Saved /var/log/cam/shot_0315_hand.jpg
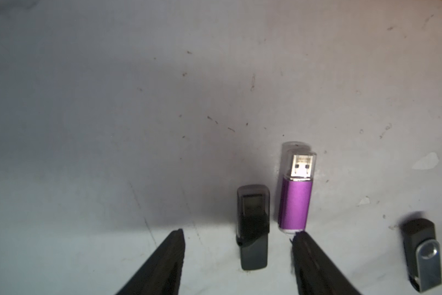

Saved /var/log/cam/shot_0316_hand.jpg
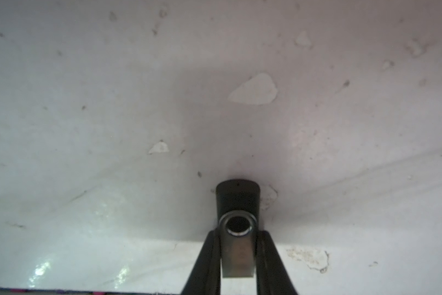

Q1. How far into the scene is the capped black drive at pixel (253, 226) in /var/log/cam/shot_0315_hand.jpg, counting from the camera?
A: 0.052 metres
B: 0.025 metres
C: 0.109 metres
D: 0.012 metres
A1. C

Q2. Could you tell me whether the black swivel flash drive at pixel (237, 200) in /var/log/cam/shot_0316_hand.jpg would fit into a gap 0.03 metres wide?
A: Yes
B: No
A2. A

